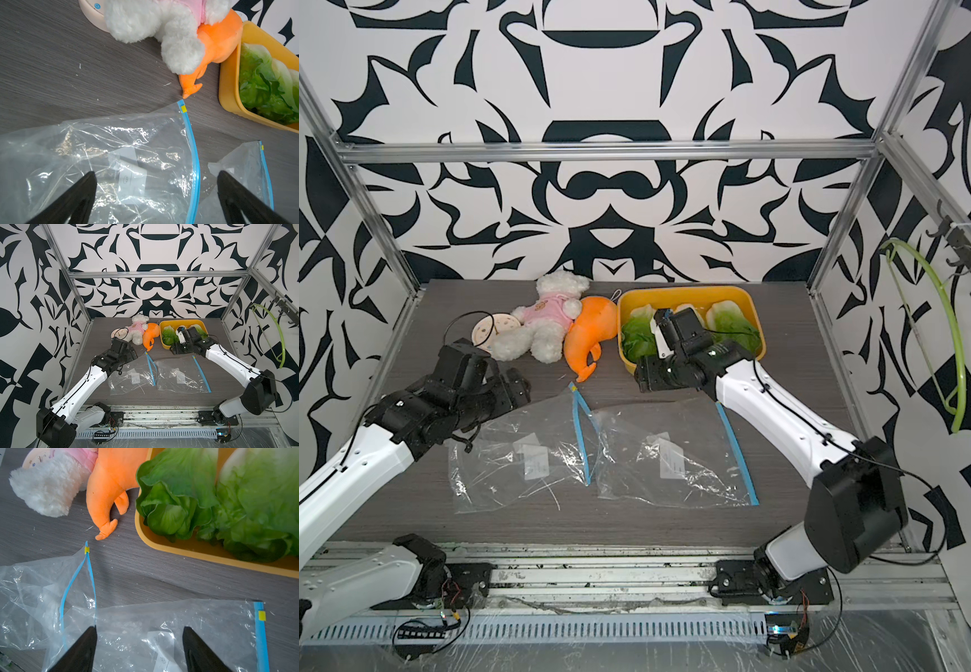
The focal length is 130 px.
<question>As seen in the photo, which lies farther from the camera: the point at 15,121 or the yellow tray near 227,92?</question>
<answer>The yellow tray near 227,92.</answer>
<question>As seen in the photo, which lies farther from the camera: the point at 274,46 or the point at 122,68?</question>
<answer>The point at 274,46.</answer>
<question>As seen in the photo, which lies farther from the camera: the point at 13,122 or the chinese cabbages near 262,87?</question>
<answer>The chinese cabbages near 262,87.</answer>
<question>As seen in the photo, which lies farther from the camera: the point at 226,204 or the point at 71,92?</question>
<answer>The point at 71,92.</answer>
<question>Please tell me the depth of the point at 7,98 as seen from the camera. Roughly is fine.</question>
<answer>0.20 meters.</answer>
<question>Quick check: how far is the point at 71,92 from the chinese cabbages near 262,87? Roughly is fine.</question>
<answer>0.40 meters.</answer>
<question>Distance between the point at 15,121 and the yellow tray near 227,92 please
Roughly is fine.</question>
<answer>0.43 meters.</answer>
